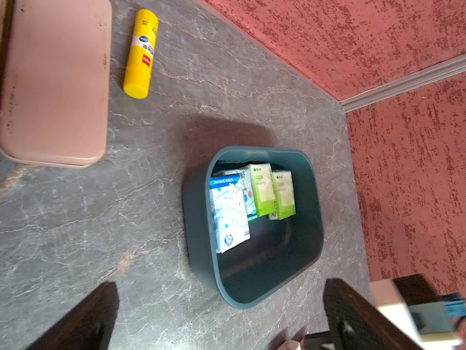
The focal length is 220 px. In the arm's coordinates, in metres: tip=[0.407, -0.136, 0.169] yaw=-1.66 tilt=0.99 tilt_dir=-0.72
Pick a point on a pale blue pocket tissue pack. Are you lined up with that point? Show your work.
Pale blue pocket tissue pack: pixel (231, 228)
Going straight down, the gripper lands at: (111, 258)
Gap right in the image: about 0.098 m
Gap up in the image: about 0.026 m
Image right, in the arm's axes = (cos(yaw), sin(yaw)) = (cos(-1.66), sin(-1.66)) = (-0.089, -0.996)
Image up, in the arm's axes = (-sin(yaw), cos(yaw)) = (0.996, -0.089)
Move = gap right * image right + gap up * image up = 0.098 * (-0.089, -0.996) + 0.026 * (0.996, -0.089) = (0.017, -0.100) m
New position = tip + move = (0.407, -0.136) + (0.017, -0.100) = (0.424, -0.236) m
Length of the move = sqrt(0.017^2 + (-0.100)^2) = 0.101 m
Lined up (within 0.02 m)? 0.101 >= 0.02, so no
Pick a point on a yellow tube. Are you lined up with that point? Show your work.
Yellow tube: pixel (136, 82)
Going straight down, the gripper lands at: (111, 258)
Gap right in the image: about -0.003 m
Gap up in the image: about 0.165 m
Image right, in the arm's axes = (cos(yaw), sin(yaw)) = (cos(-1.66), sin(-1.66)) = (-0.089, -0.996)
Image up, in the arm's axes = (-sin(yaw), cos(yaw)) = (0.996, -0.089)
Move = gap right * image right + gap up * image up = -0.003 * (-0.089, -0.996) + 0.165 * (0.996, -0.089) = (0.165, -0.012) m
New position = tip + move = (0.407, -0.136) + (0.165, -0.012) = (0.572, -0.148) m
Length of the move = sqrt(0.165^2 + (-0.012)^2) = 0.165 m
Lined up (within 0.02 m)? 0.165 >= 0.02, so no
